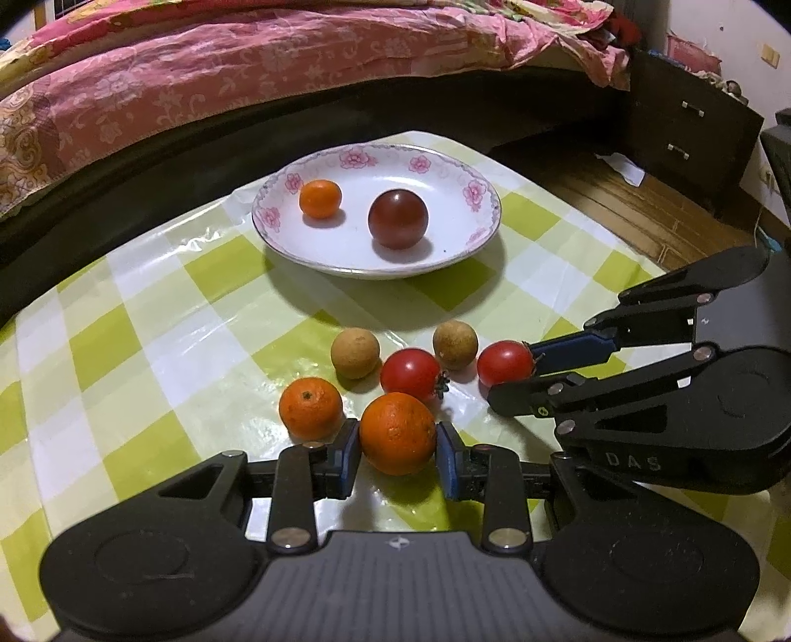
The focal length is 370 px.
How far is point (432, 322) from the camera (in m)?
0.221
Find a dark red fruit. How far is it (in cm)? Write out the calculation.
Position in the image: (398, 219)
Endpoints: (368, 220), (427, 220)
Size in pixels = 427 − 368 = 59 px
Real size ≈ 4.0 cm
Distance from the camera = focal length × real size / size in pixels = 370 × 4.0 / 59 = 25.1 cm
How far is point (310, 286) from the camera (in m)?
0.235
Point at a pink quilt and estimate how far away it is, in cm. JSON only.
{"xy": [246, 64], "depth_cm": 24.9}
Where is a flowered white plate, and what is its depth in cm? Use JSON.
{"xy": [375, 270], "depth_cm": 19.6}
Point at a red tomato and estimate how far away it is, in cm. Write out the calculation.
Position in the image: (505, 363)
Endpoints: (476, 369), (532, 355)
Size in pixels = √((532 − 476)² + (369 − 355)²) = 58 px
Real size ≈ 2.9 cm
Distance from the camera = focal length × real size / size in pixels = 370 × 2.9 / 58 = 18.5 cm
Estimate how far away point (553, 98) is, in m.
0.643
